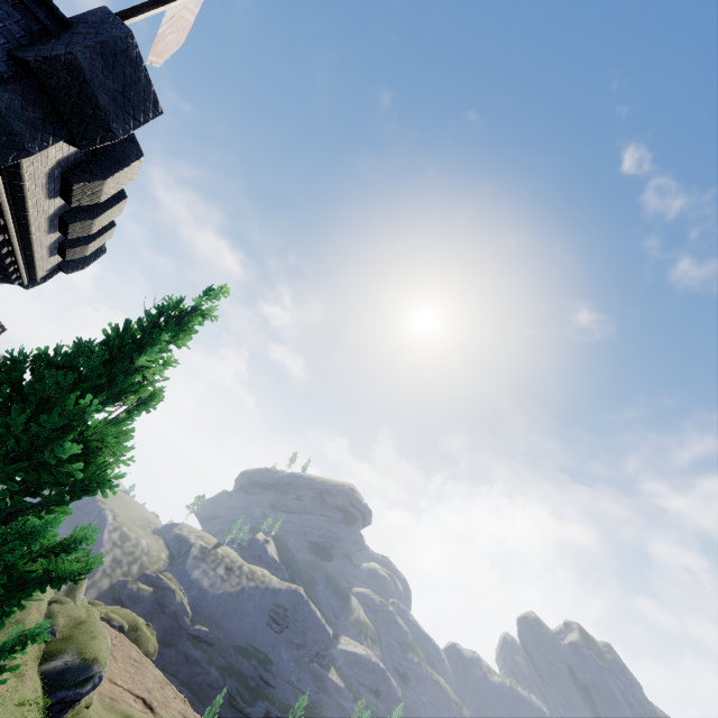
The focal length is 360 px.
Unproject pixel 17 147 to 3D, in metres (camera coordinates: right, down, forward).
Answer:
(-5.58, -3.46, 5.87)

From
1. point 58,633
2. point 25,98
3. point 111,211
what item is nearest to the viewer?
point 25,98

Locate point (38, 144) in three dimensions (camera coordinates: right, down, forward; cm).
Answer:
(-540, -362, 605)

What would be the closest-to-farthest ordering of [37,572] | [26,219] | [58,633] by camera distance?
[37,572] < [26,219] < [58,633]

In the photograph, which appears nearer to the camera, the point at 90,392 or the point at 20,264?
the point at 90,392

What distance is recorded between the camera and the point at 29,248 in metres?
10.1

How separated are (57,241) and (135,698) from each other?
5590cm

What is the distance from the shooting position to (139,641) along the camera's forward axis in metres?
54.8

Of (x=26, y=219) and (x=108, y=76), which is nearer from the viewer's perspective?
(x=108, y=76)

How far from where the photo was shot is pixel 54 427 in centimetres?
378

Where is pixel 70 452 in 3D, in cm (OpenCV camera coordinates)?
(-314, 102, 391)

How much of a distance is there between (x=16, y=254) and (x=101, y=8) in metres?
6.81

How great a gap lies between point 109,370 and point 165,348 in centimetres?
81

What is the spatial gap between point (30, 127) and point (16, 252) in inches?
228

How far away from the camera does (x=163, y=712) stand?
42969 millimetres

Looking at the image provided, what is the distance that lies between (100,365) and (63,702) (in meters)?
37.7

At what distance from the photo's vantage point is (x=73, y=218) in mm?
9820

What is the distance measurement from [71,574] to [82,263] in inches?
575

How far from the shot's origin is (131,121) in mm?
6879

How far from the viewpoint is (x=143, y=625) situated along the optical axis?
57531mm

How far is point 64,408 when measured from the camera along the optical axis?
12.7ft

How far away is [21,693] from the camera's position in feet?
76.2

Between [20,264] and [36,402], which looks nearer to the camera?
[36,402]
